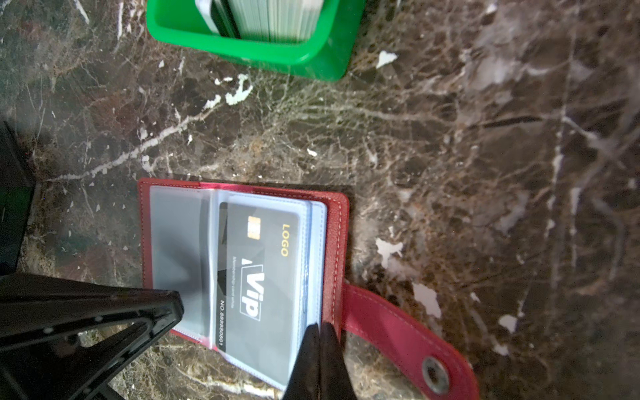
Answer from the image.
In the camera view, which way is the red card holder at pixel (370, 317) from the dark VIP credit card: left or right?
right
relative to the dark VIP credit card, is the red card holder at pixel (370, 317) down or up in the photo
down
